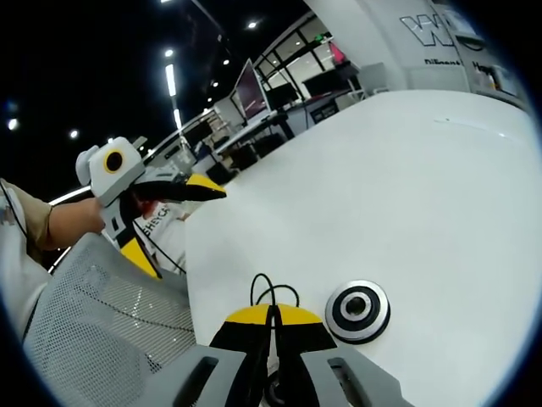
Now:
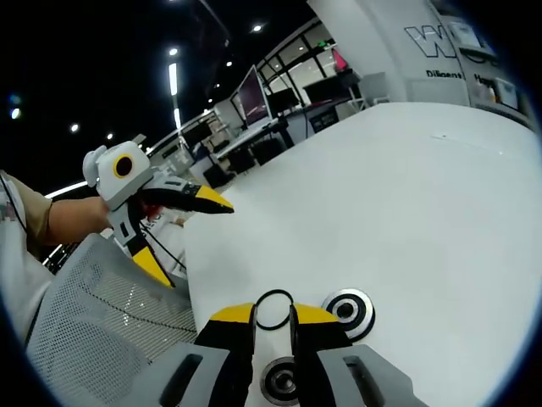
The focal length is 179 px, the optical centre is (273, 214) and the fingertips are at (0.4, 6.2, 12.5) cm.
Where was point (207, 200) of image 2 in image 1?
[198, 186]
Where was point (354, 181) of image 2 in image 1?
[357, 166]
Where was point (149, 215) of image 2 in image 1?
[145, 213]
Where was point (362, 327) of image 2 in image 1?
[377, 324]
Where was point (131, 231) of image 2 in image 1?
[121, 225]
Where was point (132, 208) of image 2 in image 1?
[124, 203]
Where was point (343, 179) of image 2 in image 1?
[346, 165]
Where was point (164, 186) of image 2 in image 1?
[156, 178]
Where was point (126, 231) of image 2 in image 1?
[117, 225]
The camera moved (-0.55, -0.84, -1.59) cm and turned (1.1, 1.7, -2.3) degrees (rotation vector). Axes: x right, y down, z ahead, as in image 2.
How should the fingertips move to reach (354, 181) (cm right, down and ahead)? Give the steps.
Match in image 1: (357, 166)
Lens distortion: small
Corrected for the turn = (357, 166) rotated by (-1.1, -1.7, 2.3) degrees = (352, 174)
Parallax in y = 174 − 181 = -7 px, too small to triangulate
Depth ≈ 27.5 cm
Right of the camera ≈ 13.5 cm
Down from the camera ≈ -5.7 cm
Offset = (right, down, depth) − fingertips = (13.5, -5.7, 27.5) − (0.4, 6.2, 12.5) = (13.1, -11.9, 15.0) cm
Between the fingers? no
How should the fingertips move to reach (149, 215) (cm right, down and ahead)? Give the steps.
Match in image 1: (145, 213)
Lens distortion: too large to triangulate
Depth ≈ 22.4 cm
Right of the camera ≈ -18.7 cm
Down from the camera ≈ 0.1 cm
Offset = (right, down, depth) − fingertips = (-18.7, 0.1, 22.4) − (0.4, 6.2, 12.5) = (-19.1, -6.1, 9.9) cm
Between the fingers? no
